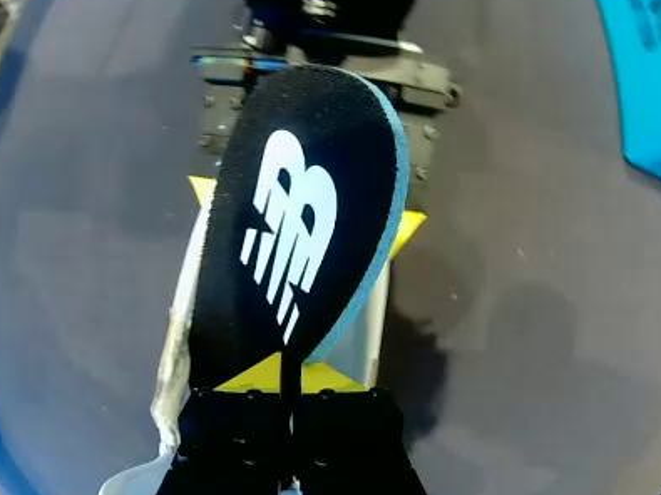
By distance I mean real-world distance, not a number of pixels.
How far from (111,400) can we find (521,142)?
1.216ft

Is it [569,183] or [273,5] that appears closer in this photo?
[273,5]

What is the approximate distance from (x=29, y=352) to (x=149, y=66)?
285 millimetres

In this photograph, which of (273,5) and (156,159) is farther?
(156,159)

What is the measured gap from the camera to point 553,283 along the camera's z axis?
8.50 inches

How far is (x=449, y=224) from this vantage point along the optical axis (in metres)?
0.218

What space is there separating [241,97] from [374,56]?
6.8 centimetres

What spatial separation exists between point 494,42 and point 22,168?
1.374 feet

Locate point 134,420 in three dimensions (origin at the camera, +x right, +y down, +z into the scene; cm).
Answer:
(-15.4, 14.5, 22.9)

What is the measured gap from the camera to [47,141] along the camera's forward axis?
225 millimetres

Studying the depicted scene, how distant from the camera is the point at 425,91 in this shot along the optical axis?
147 millimetres

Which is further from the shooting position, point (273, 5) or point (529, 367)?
point (529, 367)

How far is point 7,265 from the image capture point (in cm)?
23.0

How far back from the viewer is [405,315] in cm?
22.0

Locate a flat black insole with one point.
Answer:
(295,208)

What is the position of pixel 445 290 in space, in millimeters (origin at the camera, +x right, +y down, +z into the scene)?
(75, 28, 219)

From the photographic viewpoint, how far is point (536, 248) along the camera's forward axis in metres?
0.216

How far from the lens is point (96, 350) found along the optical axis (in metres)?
0.229
